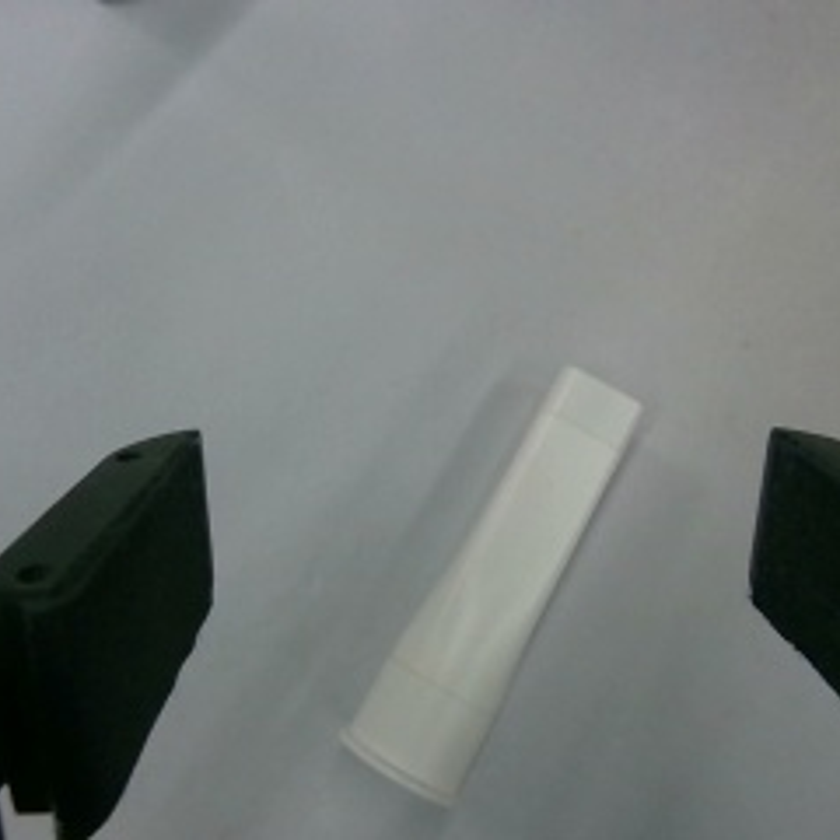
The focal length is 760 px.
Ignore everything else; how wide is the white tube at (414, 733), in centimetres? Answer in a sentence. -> The width across the white tube at (414, 733) works out to 1.9 centimetres.
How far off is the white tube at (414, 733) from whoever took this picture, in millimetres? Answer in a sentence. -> From the lens, the white tube at (414, 733) is about 140 millimetres away.
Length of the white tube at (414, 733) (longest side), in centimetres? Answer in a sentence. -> Tip to tip, the white tube at (414, 733) measures about 8.6 centimetres.
